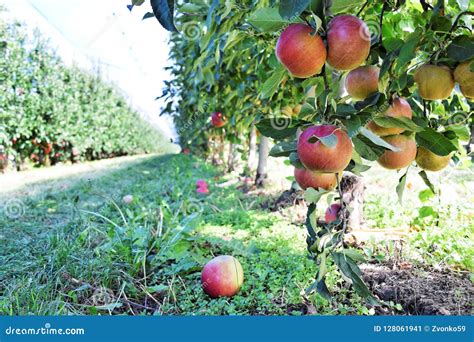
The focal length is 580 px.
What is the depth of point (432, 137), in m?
0.855
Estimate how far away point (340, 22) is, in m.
0.774
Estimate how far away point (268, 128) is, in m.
0.850
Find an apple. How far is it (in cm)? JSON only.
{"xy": [324, 152], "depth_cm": 75.6}
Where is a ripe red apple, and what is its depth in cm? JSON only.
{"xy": [347, 42], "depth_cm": 76.5}
